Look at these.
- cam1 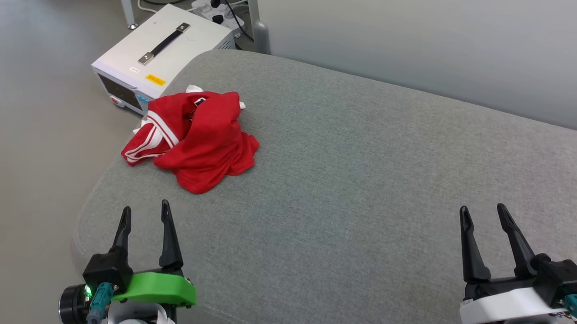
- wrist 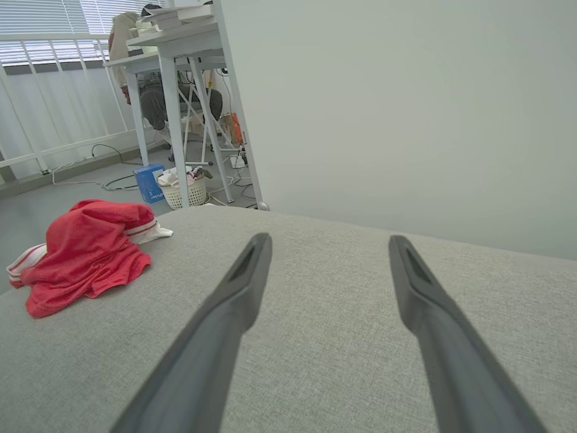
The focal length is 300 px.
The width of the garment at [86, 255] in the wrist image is 10.8 cm.
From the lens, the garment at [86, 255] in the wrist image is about 36.5 cm away.
